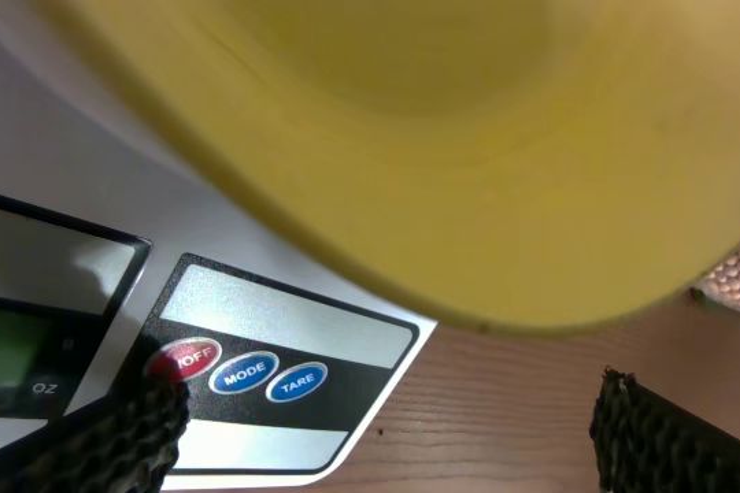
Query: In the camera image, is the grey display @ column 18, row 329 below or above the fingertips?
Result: In the camera image, the grey display @ column 18, row 329 is above the fingertips.
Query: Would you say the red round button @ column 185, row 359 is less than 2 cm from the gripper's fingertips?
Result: No
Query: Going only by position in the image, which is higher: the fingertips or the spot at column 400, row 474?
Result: The fingertips are higher in the image.
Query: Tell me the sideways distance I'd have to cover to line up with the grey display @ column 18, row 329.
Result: For the grey display @ column 18, row 329: 2.4 in to the left.
